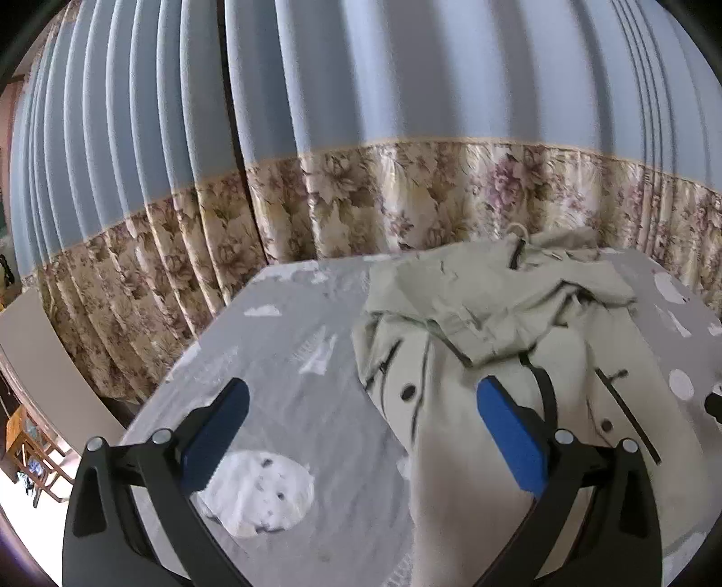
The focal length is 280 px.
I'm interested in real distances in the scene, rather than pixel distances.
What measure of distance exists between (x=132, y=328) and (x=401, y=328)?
122.2cm

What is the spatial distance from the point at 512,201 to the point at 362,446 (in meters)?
0.604

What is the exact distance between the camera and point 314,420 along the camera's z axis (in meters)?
0.260

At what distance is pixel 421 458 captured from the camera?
0.145m

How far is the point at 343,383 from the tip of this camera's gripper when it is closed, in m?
0.182

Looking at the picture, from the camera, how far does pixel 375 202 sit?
66.3 centimetres

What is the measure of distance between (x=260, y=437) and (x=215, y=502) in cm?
8.8

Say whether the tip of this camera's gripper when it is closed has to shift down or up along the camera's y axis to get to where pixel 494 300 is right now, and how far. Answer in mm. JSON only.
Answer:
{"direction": "up", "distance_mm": 29}

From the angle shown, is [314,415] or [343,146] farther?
[343,146]

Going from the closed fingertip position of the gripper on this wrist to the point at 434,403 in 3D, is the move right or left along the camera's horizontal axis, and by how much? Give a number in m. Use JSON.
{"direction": "right", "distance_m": 0.051}

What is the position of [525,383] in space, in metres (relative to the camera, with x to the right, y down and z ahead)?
(0.124, 0.066, 0.176)

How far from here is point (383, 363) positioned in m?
0.264

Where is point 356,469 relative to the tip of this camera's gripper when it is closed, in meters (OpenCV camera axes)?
(-0.004, 0.115, 0.076)

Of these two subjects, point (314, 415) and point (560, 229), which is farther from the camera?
point (560, 229)

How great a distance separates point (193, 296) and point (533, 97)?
1.109 meters

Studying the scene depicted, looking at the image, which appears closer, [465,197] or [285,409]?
[285,409]

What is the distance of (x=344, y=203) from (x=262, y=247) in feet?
0.855

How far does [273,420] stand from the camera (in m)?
0.263

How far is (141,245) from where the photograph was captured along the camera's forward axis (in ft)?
2.266

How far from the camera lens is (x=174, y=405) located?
0.284m

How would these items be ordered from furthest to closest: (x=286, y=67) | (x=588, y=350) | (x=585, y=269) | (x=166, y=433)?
(x=286, y=67) > (x=585, y=269) > (x=588, y=350) > (x=166, y=433)

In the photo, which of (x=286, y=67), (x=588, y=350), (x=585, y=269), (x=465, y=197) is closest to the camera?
(x=588, y=350)

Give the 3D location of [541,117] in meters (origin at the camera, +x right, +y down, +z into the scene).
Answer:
(0.453, -0.449, 0.478)

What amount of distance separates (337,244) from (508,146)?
47.6cm

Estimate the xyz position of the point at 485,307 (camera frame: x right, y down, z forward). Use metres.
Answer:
(0.165, 0.015, 0.344)

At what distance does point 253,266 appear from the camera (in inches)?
28.97

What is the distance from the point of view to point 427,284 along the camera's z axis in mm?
430
